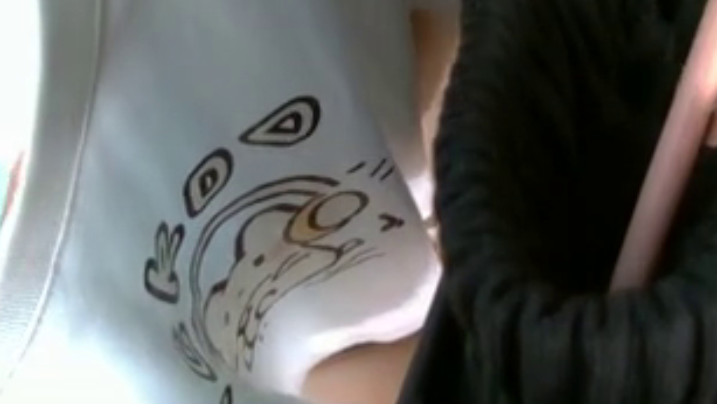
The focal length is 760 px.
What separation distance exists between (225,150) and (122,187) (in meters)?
0.067

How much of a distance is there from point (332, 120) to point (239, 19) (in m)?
0.090

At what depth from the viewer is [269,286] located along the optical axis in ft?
1.567

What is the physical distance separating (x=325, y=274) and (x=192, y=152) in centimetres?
24.7

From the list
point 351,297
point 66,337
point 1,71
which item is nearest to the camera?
point 1,71

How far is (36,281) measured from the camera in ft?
0.654

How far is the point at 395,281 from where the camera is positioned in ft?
1.956

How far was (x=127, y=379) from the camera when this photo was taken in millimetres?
258

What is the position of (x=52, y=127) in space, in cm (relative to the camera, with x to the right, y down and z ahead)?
(-6.7, -1.7, 18.7)

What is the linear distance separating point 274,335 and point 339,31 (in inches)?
11.58

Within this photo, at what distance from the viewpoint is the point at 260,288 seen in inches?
18.41

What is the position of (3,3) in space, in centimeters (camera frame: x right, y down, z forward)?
(-7.0, -4.0, 16.9)

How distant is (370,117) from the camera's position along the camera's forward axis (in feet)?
1.179

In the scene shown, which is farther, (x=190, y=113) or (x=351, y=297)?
(x=351, y=297)

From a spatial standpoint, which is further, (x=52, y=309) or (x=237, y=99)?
(x=237, y=99)

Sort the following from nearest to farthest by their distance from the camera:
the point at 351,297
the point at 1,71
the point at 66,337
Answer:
the point at 1,71 < the point at 66,337 < the point at 351,297

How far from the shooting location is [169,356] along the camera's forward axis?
28.7 cm

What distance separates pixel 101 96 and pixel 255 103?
87 mm

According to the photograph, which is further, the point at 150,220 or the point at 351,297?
the point at 351,297

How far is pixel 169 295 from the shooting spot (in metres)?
0.310

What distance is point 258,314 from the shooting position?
1.622ft

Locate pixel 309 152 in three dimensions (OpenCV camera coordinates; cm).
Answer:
(-2.0, -2.2, 34.7)

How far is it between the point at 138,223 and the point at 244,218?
0.104m
